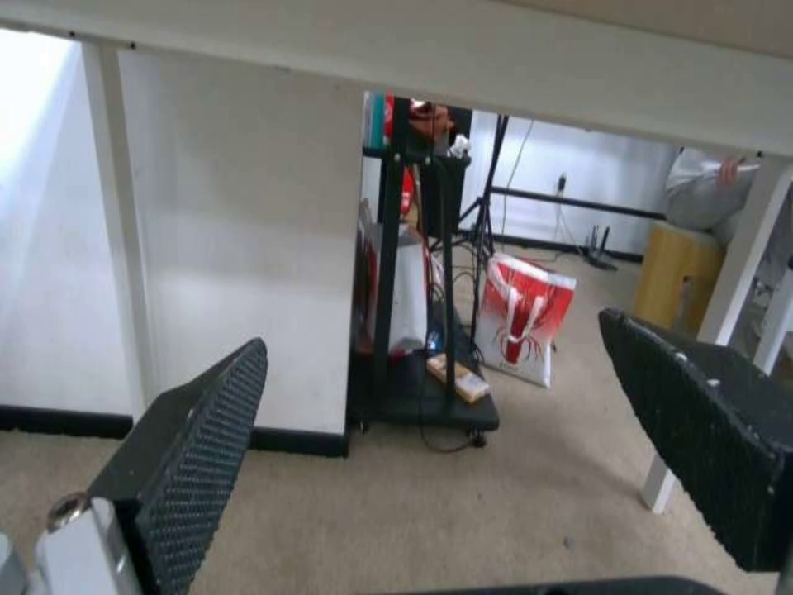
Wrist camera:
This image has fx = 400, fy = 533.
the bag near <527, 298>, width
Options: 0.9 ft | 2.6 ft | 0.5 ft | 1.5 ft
0.9 ft
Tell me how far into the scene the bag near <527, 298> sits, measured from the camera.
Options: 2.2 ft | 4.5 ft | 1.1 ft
4.5 ft
